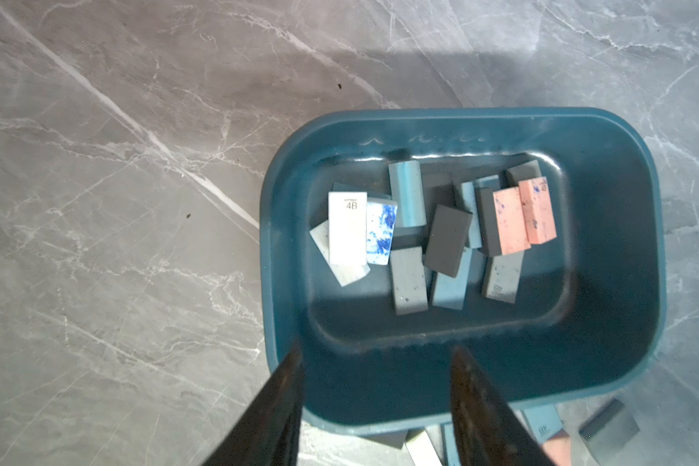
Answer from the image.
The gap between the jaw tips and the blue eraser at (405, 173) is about 0.135 meters.
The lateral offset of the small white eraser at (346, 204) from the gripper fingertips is 0.022 meters to the left.
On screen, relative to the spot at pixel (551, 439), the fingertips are higher.
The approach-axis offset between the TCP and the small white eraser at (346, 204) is 0.105 meters.
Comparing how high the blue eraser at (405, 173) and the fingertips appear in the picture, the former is higher.
